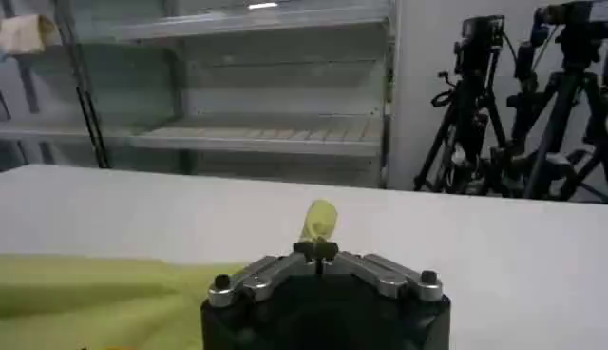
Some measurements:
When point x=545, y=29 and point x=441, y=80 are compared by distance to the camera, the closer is point x=545, y=29.
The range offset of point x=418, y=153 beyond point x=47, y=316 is 40.9 inches.
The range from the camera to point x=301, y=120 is 48.2 inches.
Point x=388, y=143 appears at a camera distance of 31.6 inches.
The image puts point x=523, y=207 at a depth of 16.4 inches.
